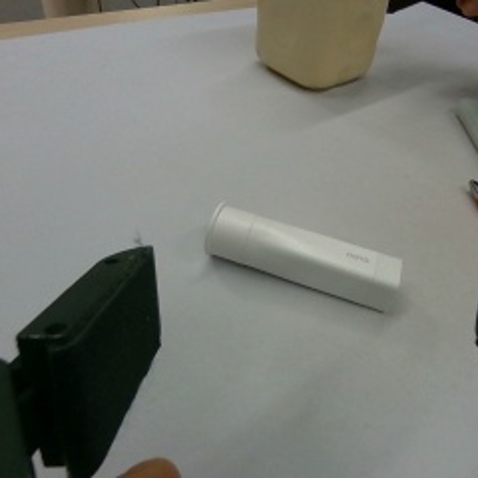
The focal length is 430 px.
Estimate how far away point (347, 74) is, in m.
0.36
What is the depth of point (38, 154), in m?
0.26
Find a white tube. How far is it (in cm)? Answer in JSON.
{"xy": [303, 257], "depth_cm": 19.3}
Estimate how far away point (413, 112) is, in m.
0.35
